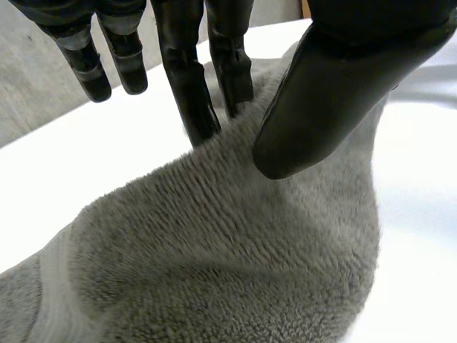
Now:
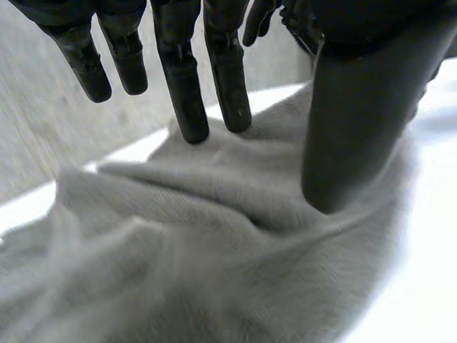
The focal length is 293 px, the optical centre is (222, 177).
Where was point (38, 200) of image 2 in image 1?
[17, 155]
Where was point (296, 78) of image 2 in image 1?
[281, 14]
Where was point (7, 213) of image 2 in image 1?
out of view
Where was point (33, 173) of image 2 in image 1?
[6, 125]
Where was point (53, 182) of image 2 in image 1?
[29, 134]
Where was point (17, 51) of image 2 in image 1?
out of view
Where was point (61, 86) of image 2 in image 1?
[24, 23]
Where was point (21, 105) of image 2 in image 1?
out of view
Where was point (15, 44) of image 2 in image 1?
out of view
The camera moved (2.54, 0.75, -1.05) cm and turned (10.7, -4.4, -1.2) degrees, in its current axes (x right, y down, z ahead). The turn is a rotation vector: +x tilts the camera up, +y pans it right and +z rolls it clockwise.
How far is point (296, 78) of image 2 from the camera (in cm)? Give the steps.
In image 1: (281, 14)
Lens distortion: small
With the camera's turn undone = (281, 14) rotated by (-10.7, 4.4, 1.2) degrees = (302, 79)
Shift in x = 302 - 296 = 6 px, too small to triangulate
Estimated depth ~ 131.2 cm
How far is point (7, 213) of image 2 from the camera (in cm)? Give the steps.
In image 1: out of view, so can't triangulate
Estimated depth ~ 50.3 cm
